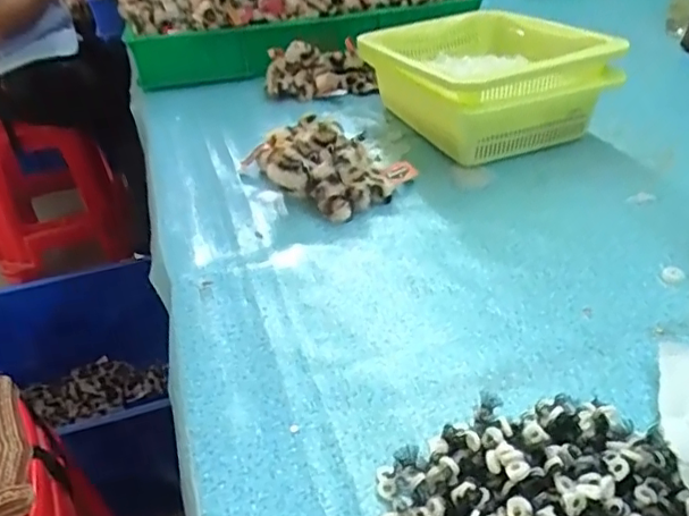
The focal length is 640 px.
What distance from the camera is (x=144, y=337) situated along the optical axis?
1.617m

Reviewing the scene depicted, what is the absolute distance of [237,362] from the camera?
457mm

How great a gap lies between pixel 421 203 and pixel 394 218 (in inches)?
1.32

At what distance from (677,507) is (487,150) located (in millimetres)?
404

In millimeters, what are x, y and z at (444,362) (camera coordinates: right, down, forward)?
(70, 73, 444)

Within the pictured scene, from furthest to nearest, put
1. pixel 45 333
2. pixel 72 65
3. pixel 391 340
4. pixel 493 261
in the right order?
pixel 45 333, pixel 72 65, pixel 493 261, pixel 391 340

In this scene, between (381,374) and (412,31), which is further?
(412,31)

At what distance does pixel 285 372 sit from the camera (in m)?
0.449

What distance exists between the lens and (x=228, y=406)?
42.5 cm

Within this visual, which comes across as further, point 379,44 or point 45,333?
point 45,333

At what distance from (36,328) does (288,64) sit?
98.0 centimetres

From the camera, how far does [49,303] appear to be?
138.8 centimetres

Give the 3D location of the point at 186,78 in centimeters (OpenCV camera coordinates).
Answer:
(-21.9, -24.9, 88.4)

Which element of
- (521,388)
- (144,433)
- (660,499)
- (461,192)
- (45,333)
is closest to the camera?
(660,499)

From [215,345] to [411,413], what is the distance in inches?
6.15

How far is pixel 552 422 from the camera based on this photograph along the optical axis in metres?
0.378

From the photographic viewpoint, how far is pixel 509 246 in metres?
0.550

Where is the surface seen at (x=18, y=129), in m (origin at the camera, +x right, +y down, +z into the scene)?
(-0.791, -0.311, 1.549)

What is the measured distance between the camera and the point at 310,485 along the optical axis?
371mm

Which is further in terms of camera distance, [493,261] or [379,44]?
[379,44]

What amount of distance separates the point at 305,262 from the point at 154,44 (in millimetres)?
464

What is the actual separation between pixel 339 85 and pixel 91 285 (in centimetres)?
79.8

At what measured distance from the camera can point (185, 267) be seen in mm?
555
